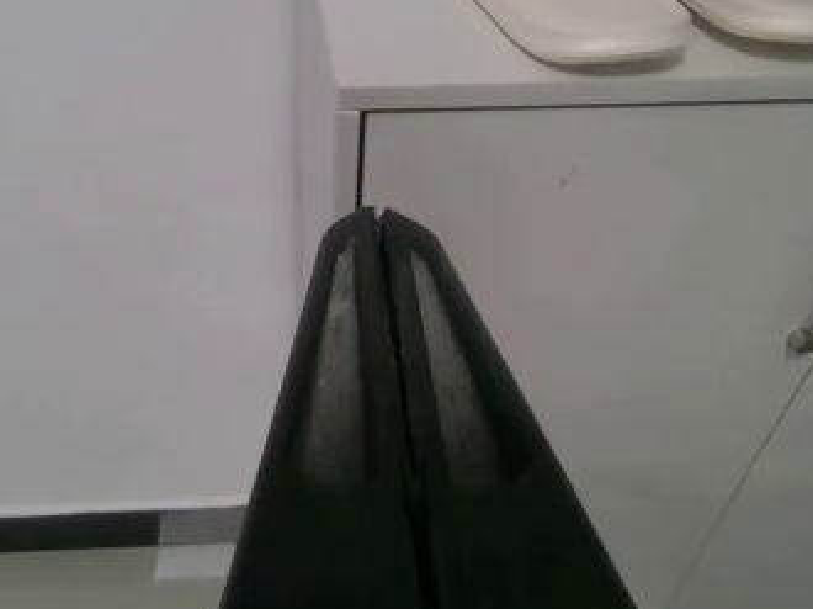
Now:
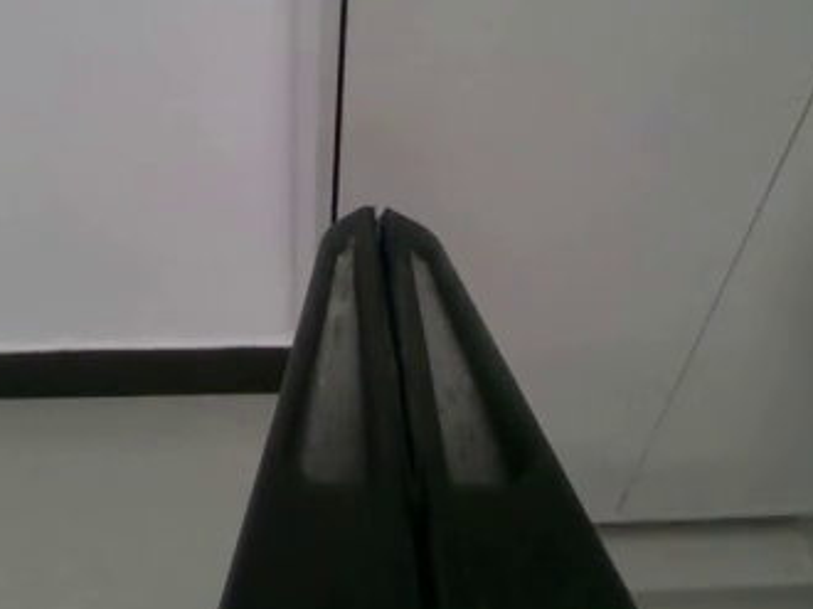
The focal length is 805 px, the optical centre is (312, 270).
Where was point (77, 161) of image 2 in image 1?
[98, 369]
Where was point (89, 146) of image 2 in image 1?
[109, 358]
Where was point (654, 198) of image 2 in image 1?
[623, 508]
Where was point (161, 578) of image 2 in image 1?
out of view
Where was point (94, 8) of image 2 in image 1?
[114, 254]
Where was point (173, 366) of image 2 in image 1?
[186, 521]
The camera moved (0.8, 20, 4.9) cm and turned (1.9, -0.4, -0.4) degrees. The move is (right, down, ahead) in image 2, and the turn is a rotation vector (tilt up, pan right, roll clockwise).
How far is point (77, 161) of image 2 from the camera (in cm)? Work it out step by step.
In image 1: (98, 369)
Lens distortion: small
With the camera's turn undone = (98, 369) rotated by (-1.9, 0.4, 0.4) degrees = (102, 395)
Shift in y = 395 − 161 = 234 px
Pixels from centre = 395 − 270 = 125 px
Depth = (focal length × move down − pixels from centre × move ahead) ÷ shift = (805 × 20 − 125 × 4.9) ÷ 234 = (16100 − 612.5) ÷ 234 = 15487.5 ÷ 234 = 66.2 cm
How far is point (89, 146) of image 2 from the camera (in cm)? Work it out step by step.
In image 1: (109, 358)
Lens distortion: small
With the camera's turn undone = (109, 358) rotated by (-1.9, 0.4, 0.4) degrees = (113, 384)
Shift in y = 384 − 146 = 238 px
Pixels from centre = 384 − 270 = 114 px
Depth = (focal length × move down − pixels from centre × move ahead) ÷ shift = (805 × 20 − 114 × 4.9) ÷ 238 = (16100 − 558.6) ÷ 238 = 15541.4 ÷ 238 = 65.3 cm
